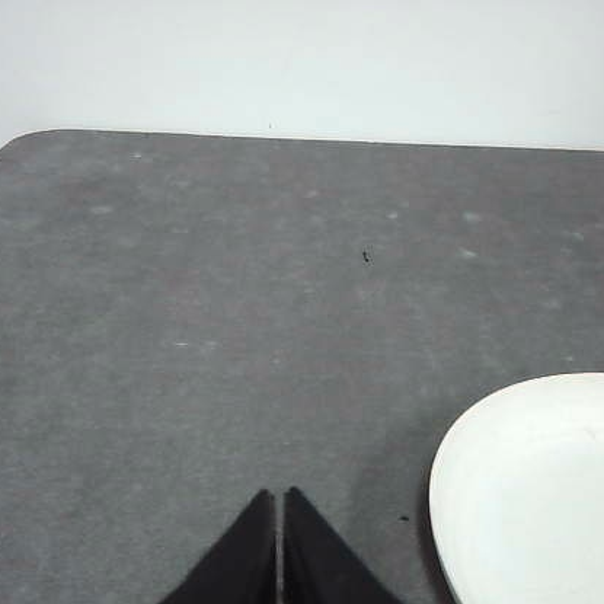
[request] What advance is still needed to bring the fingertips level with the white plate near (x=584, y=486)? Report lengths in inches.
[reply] 5.9
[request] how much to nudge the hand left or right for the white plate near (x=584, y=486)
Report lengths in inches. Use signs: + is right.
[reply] +5.3
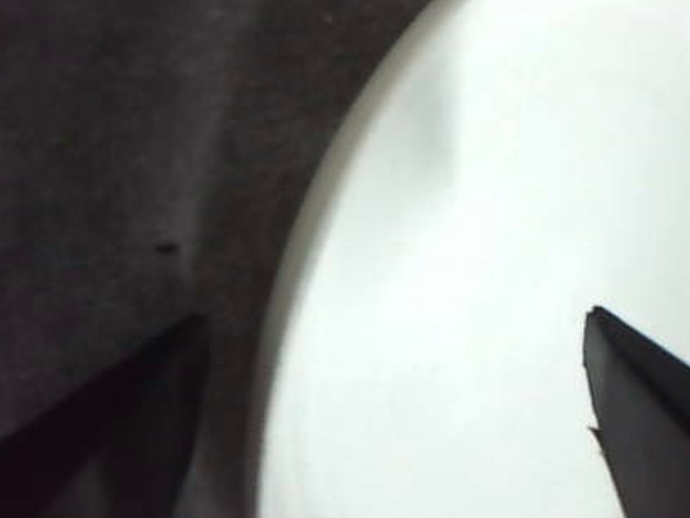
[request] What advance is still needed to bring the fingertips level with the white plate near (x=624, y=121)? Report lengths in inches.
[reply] 3.2
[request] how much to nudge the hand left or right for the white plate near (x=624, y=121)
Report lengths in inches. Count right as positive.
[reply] +2.2
